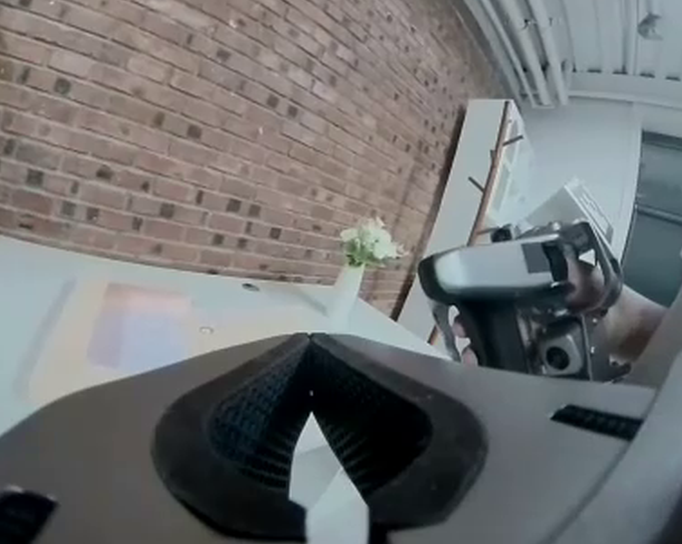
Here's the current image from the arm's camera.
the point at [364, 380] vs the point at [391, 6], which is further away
The point at [391, 6].
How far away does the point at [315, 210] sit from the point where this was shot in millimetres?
1011 mm.
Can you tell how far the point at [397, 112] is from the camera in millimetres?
1093 mm.
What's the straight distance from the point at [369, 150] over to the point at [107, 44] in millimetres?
994 mm.
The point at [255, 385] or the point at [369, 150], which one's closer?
The point at [255, 385].
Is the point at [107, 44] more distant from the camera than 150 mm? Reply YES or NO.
YES.
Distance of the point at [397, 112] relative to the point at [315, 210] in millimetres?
609 mm.
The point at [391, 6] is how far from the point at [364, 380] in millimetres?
1403 mm.
